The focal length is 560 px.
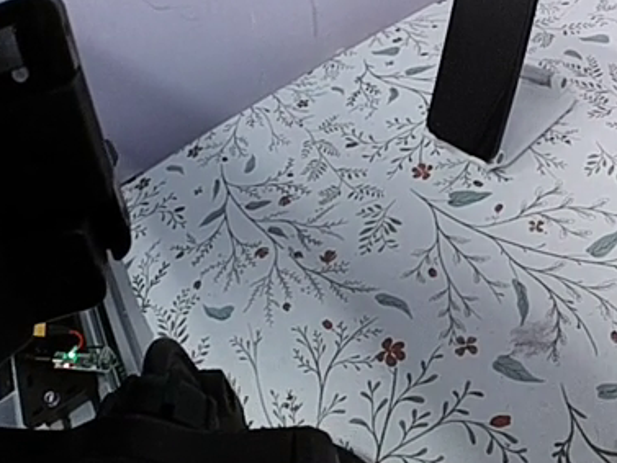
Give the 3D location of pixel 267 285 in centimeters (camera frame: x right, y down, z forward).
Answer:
(-3.0, 4.0, 40.8)

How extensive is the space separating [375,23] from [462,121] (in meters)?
0.360

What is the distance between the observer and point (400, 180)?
0.439 meters

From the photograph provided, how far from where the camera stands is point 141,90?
0.606 metres

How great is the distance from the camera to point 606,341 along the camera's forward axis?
288 millimetres

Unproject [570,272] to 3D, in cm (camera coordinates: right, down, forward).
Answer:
(16.7, 2.7, 32.8)

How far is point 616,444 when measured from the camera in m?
0.247

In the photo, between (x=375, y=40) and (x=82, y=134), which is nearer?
(x=82, y=134)

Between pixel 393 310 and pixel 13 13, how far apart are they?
0.299m

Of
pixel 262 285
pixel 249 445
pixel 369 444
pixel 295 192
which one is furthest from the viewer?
pixel 295 192

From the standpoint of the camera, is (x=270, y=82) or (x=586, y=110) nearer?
(x=586, y=110)

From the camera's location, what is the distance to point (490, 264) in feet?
1.162

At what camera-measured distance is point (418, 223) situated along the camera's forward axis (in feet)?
1.314

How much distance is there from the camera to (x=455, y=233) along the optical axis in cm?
38.2

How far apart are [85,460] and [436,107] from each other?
1.247ft

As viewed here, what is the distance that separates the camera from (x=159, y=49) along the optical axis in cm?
59.1

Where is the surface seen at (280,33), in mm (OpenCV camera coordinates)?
(-34, -241, 650)

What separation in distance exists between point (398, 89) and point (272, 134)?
13.2cm

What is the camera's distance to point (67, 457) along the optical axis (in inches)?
4.04

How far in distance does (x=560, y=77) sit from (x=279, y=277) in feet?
0.928

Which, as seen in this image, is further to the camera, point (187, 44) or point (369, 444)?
point (187, 44)

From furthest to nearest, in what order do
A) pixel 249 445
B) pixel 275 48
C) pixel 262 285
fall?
pixel 275 48 > pixel 262 285 > pixel 249 445

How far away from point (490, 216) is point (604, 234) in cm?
8.3
